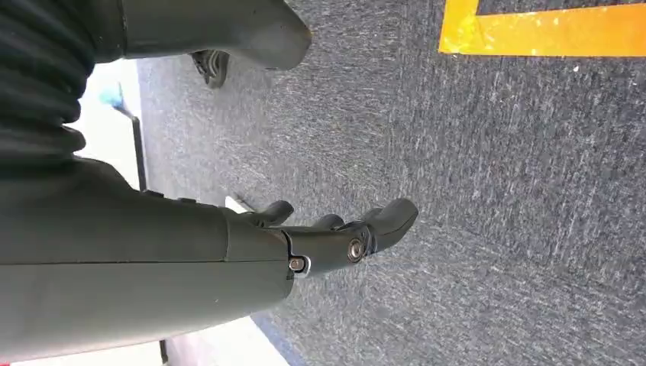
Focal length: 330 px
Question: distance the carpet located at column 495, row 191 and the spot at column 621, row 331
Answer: Roughly 273 mm.

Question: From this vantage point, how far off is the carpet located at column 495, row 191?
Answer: Roughly 606 mm.

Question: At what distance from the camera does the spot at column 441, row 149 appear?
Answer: Roughly 675 mm.

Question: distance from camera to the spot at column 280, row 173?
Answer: Roughly 1168 mm.

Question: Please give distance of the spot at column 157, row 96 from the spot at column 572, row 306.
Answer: Roughly 2407 mm.

